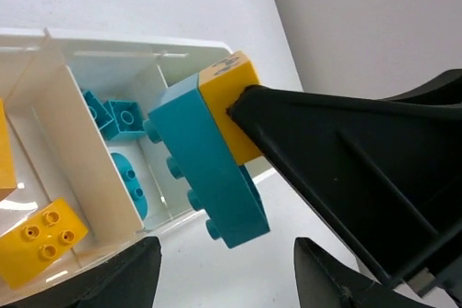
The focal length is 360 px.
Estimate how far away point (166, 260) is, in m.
0.352
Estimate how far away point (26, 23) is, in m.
0.301
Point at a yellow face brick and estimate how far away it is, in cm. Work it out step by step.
Pixel: (30, 247)
Endpoints: (21, 223), (49, 265)
Span in pixels = sqrt((49 - 21)^2 + (265 - 223)^2) = 50 px
True span: about 3.2 cm
Depth = focal length * true span / span in pixels = 360 * 3.2 / 50 = 23.0 cm
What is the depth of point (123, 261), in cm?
11.2
